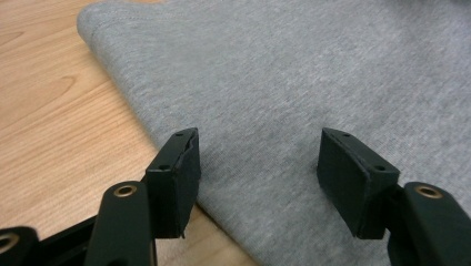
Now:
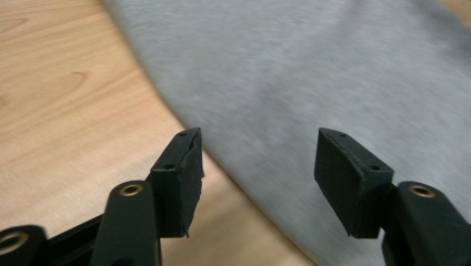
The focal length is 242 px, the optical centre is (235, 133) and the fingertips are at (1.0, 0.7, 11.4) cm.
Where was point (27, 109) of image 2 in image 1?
[13, 117]
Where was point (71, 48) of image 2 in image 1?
[63, 54]
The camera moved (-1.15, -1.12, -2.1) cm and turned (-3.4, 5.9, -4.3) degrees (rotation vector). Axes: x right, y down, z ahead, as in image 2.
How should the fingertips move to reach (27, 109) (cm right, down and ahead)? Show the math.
Same point in image 1: (13, 117)
Lens distortion: small
With the camera's turn undone = (13, 117) rotated by (3.4, -5.9, 4.3) degrees = (-37, 80)
Shift in x = -37 − 27 = -64 px
Pixels from centre = -37 − 235 = -272 px
Depth = (focal length × move right − pixels from centre × move ahead) ÷ shift = (242 × (-1.15) − (-272) × (-2.1)) ÷ (-64) = (-278.3 − 571.2) ÷ (-64) = -849.5 ÷ (-64) = 13.3 cm
Right of the camera ≈ -11.6 cm
Down from the camera ≈ -1.3 cm
From the fingertips = (right, down, depth) − fingertips = (-11.6, -1.3, 13.3) − (1.0, 0.7, 11.4) = (-12.6, -2.0, 1.9) cm
Is that point where the fingertips would close? no
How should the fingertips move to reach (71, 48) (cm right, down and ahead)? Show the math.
Same point in image 1: (63, 54)
Lens distortion: small
With the camera's turn undone = (63, 54) rotated by (3.4, -5.9, 4.3) degrees = (25, 15)
Shift in x = 25 − 71 = -46 px
Pixels from centre = 25 − 235 = -210 px
Depth = (focal length × move right − pixels from centre × move ahead) ÷ shift = (242 × (-1.15) − (-210) × (-2.1)) ÷ (-46) = (-278.3 − 441) ÷ (-46) = -719.3 ÷ (-46) = 15.6 cm
Right of the camera ≈ -10.7 cm
Down from the camera ≈ -5.6 cm
From the fingertips = (right, down, depth) − fingertips = (-10.7, -5.6, 15.6) − (1.0, 0.7, 11.4) = (-11.7, -6.3, 4.2) cm
Is that point where the fingertips would close? no
